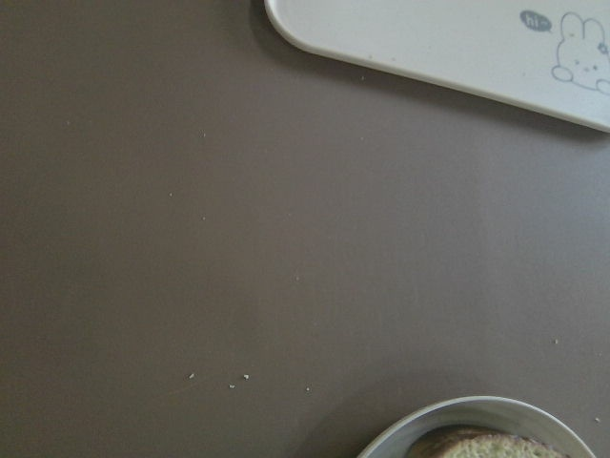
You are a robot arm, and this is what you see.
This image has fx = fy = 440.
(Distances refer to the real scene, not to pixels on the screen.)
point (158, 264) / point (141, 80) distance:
10.3 cm
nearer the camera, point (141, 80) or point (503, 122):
point (141, 80)
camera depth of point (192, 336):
23.4 cm
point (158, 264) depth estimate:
23.5 cm
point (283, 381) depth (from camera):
24.3 cm
